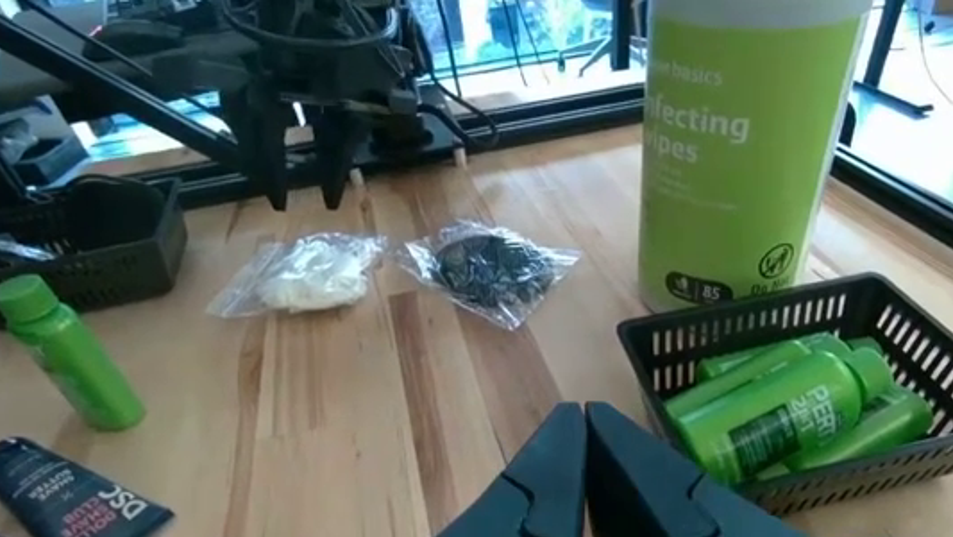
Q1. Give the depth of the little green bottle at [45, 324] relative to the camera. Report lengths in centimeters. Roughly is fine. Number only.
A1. 29

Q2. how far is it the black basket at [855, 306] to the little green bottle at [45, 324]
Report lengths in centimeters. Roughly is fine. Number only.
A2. 43

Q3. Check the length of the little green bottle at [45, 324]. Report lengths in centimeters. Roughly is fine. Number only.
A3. 10

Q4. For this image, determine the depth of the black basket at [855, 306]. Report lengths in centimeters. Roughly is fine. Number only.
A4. 32

